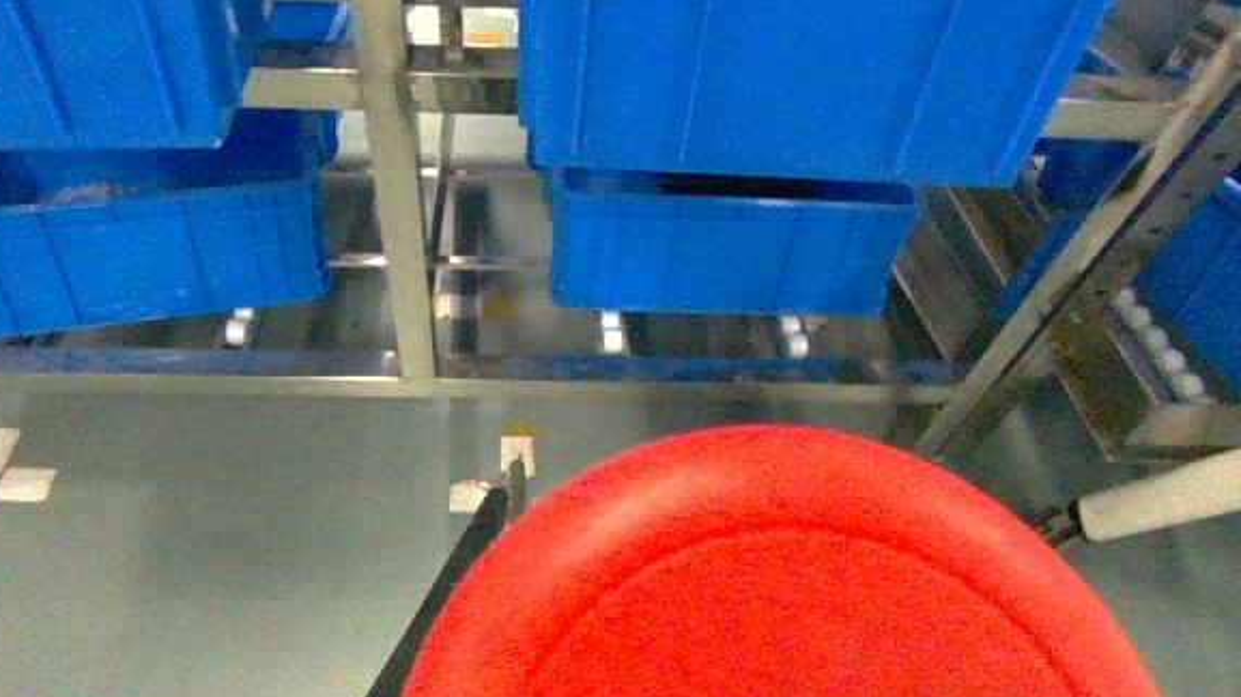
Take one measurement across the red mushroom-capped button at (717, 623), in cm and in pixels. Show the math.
True size ~ 7.2 cm
Opposite edges: (435, 623), (1117, 623)
Size in pixels = 1117 - 435 = 682 px
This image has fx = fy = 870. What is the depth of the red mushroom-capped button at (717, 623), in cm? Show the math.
Distance = focal length * true size / size in pixels = 870 * 7.2 / 682 = 9.2 cm
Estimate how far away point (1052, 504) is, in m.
1.24
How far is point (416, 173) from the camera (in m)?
0.74
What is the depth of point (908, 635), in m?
0.09
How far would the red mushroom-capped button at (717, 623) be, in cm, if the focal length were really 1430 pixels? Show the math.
Distance = focal length * true size / size in pixels = 1430 * 7.2 / 682 = 15.1 cm
